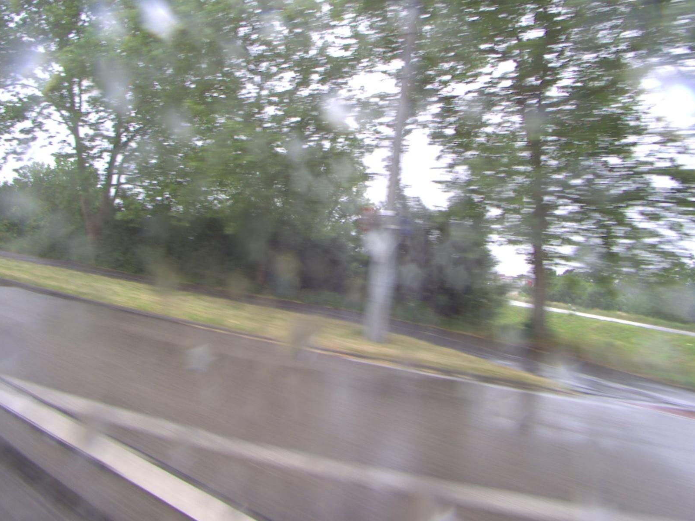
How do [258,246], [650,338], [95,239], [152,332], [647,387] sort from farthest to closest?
[650,338] → [95,239] → [258,246] → [647,387] → [152,332]

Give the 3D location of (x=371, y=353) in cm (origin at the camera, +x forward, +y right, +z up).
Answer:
(911, 50, -190)

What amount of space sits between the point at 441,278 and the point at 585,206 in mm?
6245

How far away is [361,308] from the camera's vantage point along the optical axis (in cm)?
1695

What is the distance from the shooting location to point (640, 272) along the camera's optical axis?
1404 cm

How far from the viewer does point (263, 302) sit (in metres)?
16.3

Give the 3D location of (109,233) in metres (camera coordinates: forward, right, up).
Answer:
(22.83, -12.99, 1.42)

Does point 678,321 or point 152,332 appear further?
point 678,321

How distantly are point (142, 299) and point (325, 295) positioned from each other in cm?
763

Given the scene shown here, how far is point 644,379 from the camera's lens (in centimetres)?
1145

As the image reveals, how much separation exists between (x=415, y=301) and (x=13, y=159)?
2248 cm

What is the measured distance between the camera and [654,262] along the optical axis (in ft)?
41.8

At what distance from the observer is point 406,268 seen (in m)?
18.7

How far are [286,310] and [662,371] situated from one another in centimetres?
1117

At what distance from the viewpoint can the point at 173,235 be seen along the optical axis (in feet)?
70.0

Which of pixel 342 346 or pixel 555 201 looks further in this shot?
pixel 555 201

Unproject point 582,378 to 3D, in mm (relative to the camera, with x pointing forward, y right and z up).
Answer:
(10291, 5511, -2685)

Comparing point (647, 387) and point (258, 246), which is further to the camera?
point (258, 246)

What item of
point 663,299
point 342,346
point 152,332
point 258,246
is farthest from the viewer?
point 663,299

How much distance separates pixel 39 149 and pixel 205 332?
16541 millimetres

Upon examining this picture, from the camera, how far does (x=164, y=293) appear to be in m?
14.5

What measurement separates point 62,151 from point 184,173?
6.34 metres

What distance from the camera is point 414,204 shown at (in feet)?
61.3
